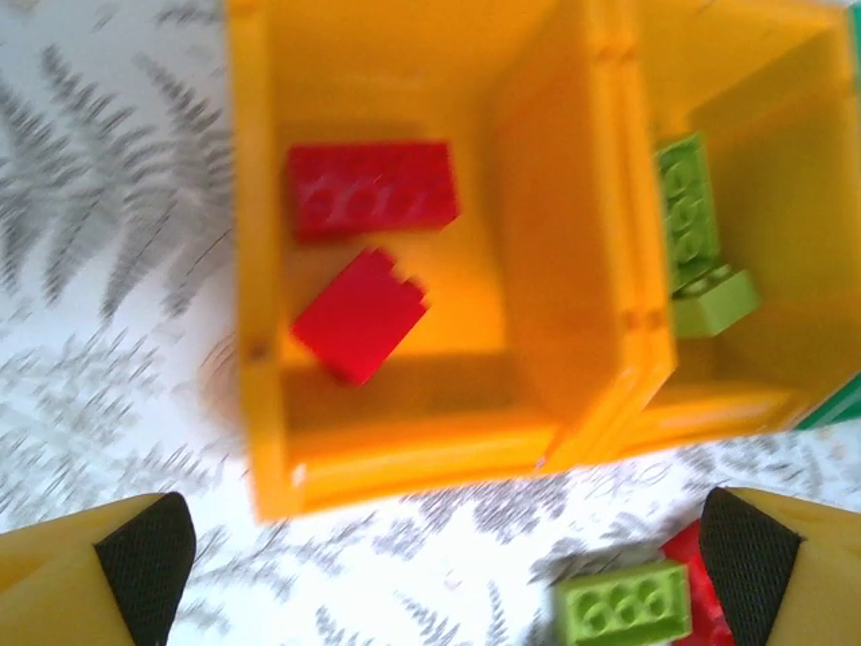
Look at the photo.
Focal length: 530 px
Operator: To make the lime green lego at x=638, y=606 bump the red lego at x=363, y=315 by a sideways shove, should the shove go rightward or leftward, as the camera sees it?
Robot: Leftward.
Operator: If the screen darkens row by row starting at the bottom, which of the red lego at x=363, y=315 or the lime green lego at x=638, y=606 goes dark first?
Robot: The lime green lego.
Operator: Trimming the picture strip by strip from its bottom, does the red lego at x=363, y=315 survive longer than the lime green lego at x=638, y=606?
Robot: Yes.
